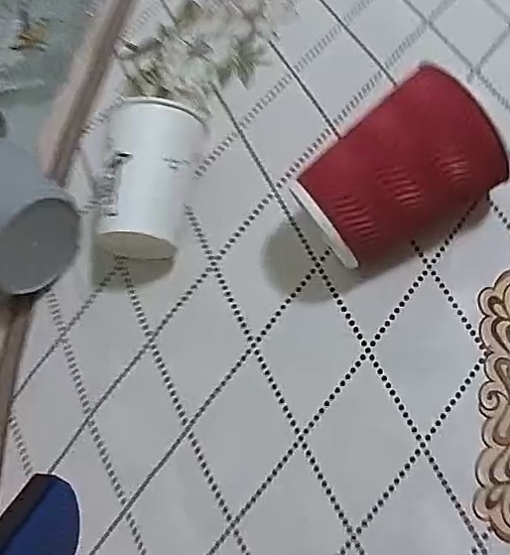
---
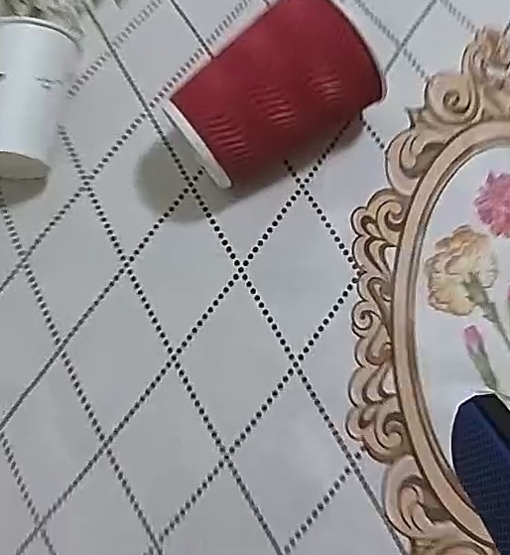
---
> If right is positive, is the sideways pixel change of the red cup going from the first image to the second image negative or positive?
negative
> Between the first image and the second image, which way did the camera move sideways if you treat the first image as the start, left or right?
right
